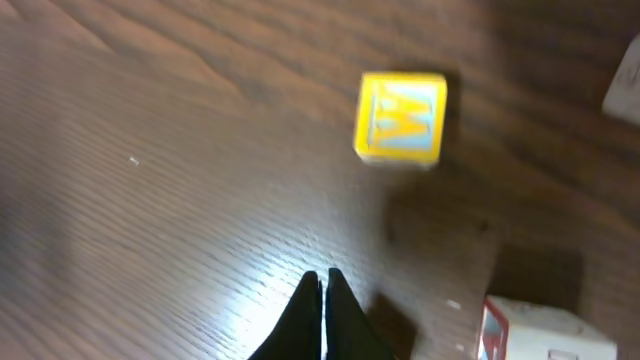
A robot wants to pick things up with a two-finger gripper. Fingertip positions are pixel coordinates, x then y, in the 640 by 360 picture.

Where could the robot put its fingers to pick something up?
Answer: [[338, 129], [463, 132]]

